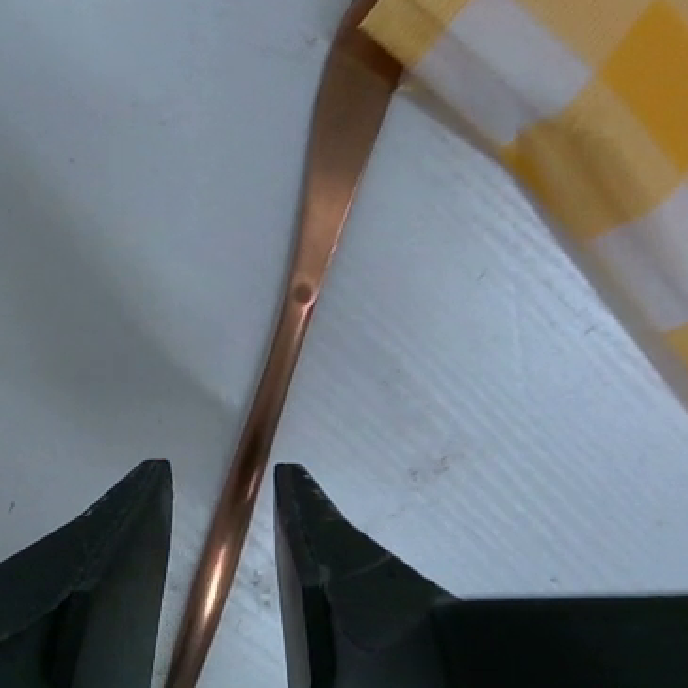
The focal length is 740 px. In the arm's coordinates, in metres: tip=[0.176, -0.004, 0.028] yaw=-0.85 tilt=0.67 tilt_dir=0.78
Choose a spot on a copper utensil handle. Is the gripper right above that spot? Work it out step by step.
Copper utensil handle: pixel (304, 291)
Where the gripper would land: (239, 444)
Error right in the image ≈ 0.014 m
Error up in the image ≈ 0.034 m
Image right, in the arm's axes = (cos(yaw), sin(yaw)) = (cos(-0.85), sin(-0.85)) = (0.660, -0.751)
Image up, in the arm's axes = (-sin(yaw), cos(yaw)) = (0.751, 0.660)
Move = error right * image right + error up * image up = 0.014 * (0.660, -0.751) + 0.034 * (0.751, 0.660) = (0.035, 0.012) m
Target = tip + move = (0.176, -0.004) + (0.035, 0.012) = (0.211, 0.008) m
Distance to move = sqrt(0.035^2 + 0.012^2) = 0.037 m
Lined up (within 0.02 m)? 0.037 >= 0.02, so no
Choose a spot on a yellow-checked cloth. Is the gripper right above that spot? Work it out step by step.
Yellow-checked cloth: pixel (671, 178)
Where the gripper would land: (239, 444)
Error right in the image ≈ 0.083 m
Error up in the image ≈ 0.056 m
Image right, in the arm's axes = (cos(yaw), sin(yaw)) = (cos(-0.85), sin(-0.85)) = (0.660, -0.751)
Image up, in the arm's axes = (-sin(yaw), cos(yaw)) = (0.751, 0.660)
Move = error right * image right + error up * image up = 0.083 * (0.660, -0.751) + 0.056 * (0.751, 0.660) = (0.097, -0.025) m
Target = tip + move = (0.176, -0.004) + (0.097, -0.025) = (0.273, -0.029) m
Distance to move = sqrt(0.097^2 + (-0.025)^2) = 0.100 m
Lined up (within 0.02 m)? 0.100 >= 0.02, so no
